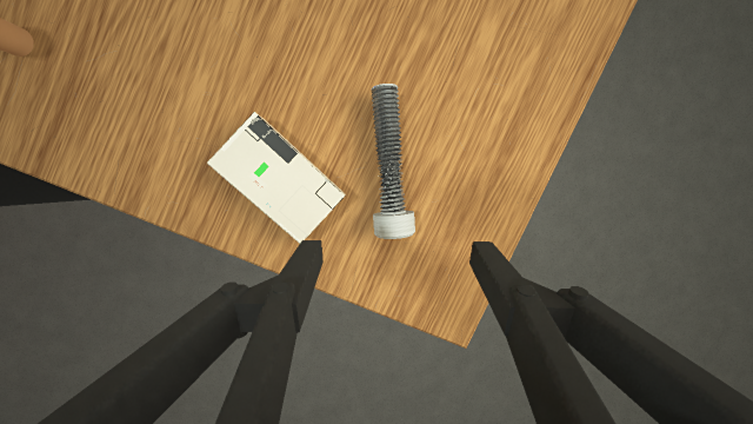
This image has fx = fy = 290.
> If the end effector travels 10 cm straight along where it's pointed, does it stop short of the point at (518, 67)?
Yes.
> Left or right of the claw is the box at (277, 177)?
Left.
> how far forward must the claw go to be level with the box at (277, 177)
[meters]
Approx. 0.086 m.
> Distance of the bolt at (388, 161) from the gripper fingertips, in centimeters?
Approx. 10.1 cm.
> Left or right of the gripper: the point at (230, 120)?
Left.
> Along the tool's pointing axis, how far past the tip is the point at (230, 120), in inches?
Approx. 4.7 in.
